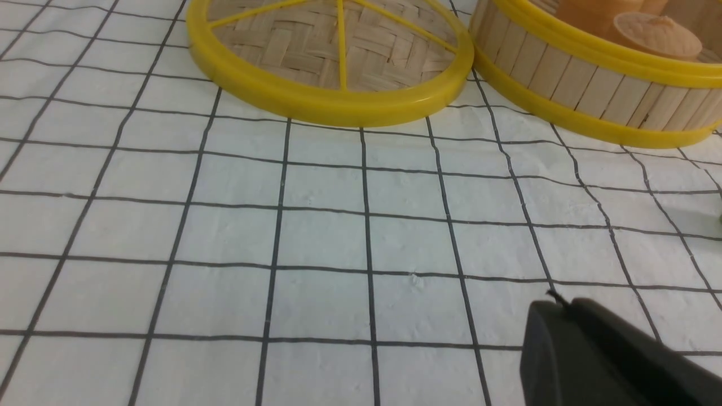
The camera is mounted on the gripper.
### Please compare the spot at pixel (162, 101) and the spot at pixel (197, 309) and say which is nearer to the camera.
The spot at pixel (197, 309).

### Please compare the spot at pixel (350, 216) and the spot at pixel (613, 88) and say which is nearer to the camera.
The spot at pixel (350, 216).

### Say how far the spot at pixel (162, 101) is from the spot at pixel (23, 167).
8.9 cm.

### How far does the camera sit from the spot at pixel (638, 309)?
26.1 cm.

### In this picture, how far from the camera is the spot at pixel (23, 167)?
26.7 cm.

### What's the camera's distance to the spot at pixel (9, 194)?
25.3 cm.

